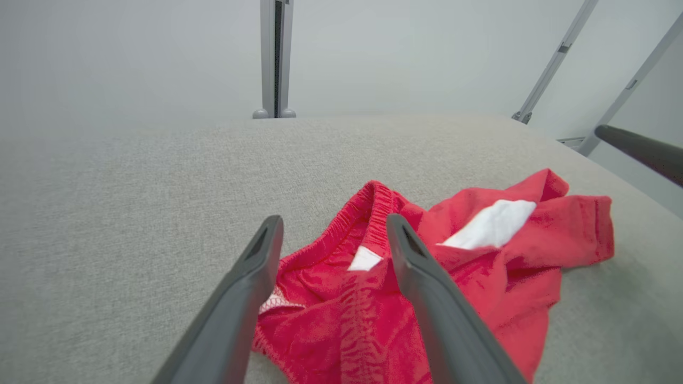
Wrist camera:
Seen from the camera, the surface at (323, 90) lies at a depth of 69.7 centimetres.
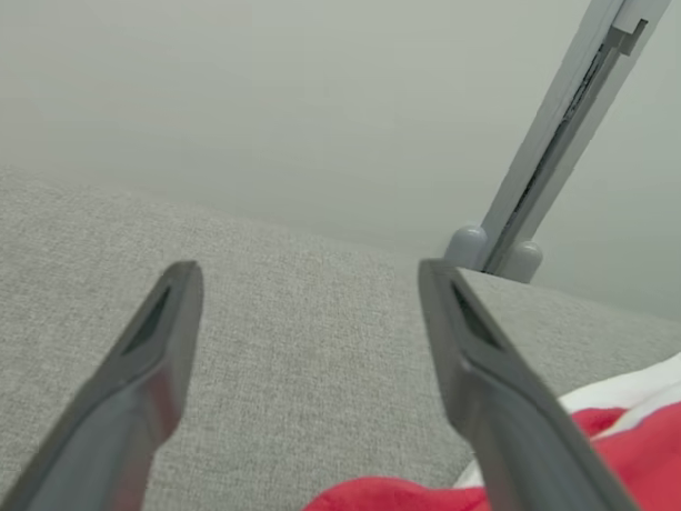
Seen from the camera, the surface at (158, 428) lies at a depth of 8.2 centimetres.
